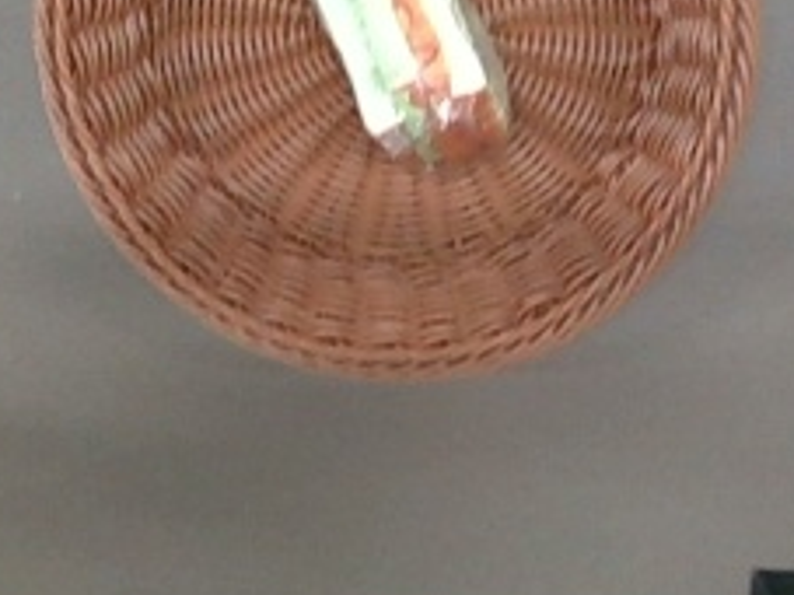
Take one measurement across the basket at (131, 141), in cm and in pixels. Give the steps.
Real size ≈ 29.1 cm
Edges: (36, 15), (757, 15)
Apparent size = 757 - 36 = 721 px
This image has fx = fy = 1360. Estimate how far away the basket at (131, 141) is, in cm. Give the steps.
Depth = focal length * real size / apparent size = 1360 * 29.1 / 721 = 54.9 cm
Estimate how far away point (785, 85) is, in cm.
60.8
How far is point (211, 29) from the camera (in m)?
0.594
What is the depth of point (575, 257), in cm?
58.8
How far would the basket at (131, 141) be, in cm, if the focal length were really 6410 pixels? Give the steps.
Depth = focal length * real size / apparent size = 6410 * 29.1 / 721 = 258.7 cm
